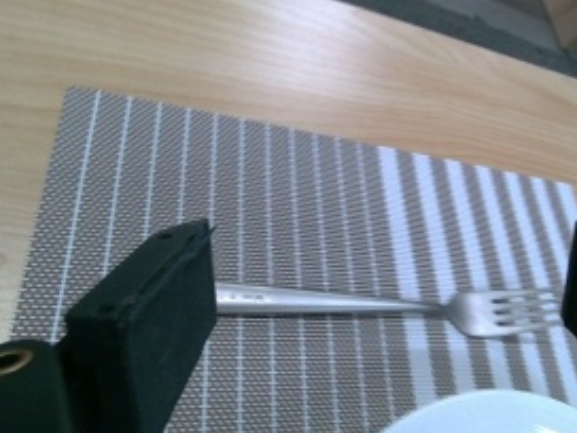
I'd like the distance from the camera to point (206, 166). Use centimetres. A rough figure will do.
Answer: Around 22 centimetres.
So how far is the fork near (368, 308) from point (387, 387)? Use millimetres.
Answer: Around 34 millimetres.
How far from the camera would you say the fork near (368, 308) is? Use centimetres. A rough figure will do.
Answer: Around 21 centimetres.
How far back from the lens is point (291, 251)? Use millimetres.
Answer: Around 210 millimetres.
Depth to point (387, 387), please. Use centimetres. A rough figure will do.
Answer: Around 19 centimetres.
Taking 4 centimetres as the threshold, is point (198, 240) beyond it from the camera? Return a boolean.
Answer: True
